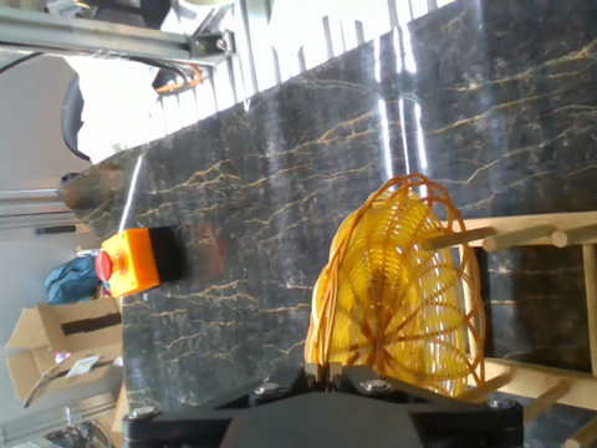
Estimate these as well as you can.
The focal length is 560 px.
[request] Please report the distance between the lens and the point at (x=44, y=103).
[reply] 188 cm
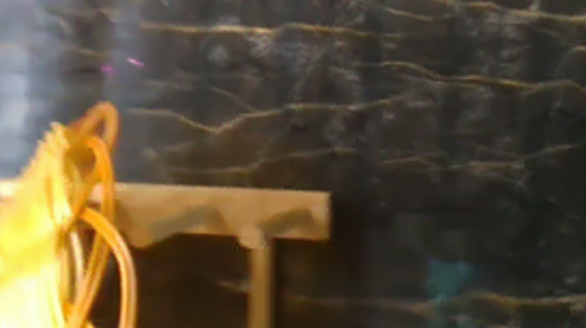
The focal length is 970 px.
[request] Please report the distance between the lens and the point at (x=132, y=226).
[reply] 43 cm
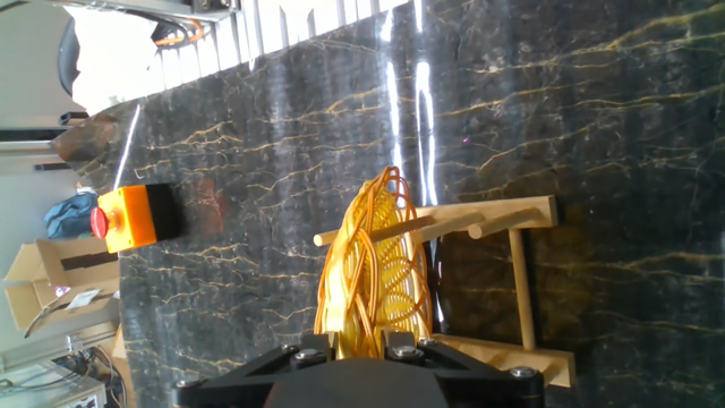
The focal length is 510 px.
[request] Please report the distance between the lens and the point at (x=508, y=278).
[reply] 40 cm
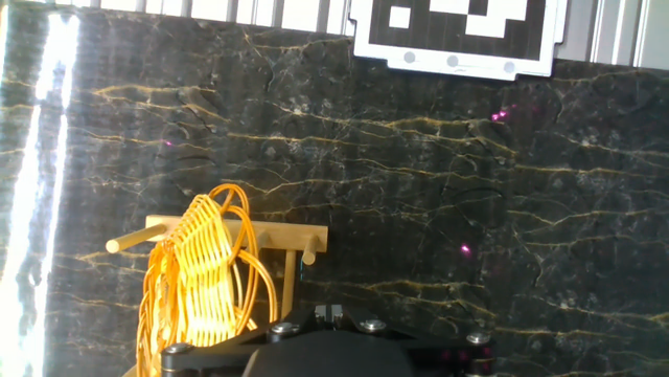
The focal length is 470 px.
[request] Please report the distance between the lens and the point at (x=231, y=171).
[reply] 42 cm
